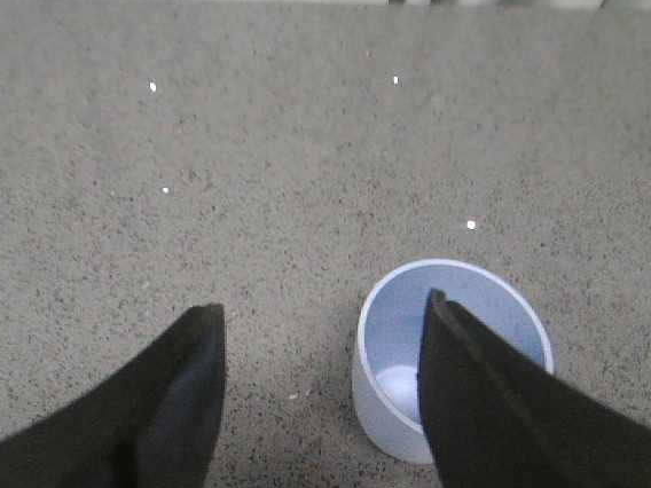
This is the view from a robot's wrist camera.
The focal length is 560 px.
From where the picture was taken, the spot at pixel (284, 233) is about 14.8 inches away.
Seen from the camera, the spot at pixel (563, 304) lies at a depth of 14.4 inches.
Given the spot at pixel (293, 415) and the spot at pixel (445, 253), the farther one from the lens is the spot at pixel (445, 253).
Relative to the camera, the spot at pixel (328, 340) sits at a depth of 13.4 inches.
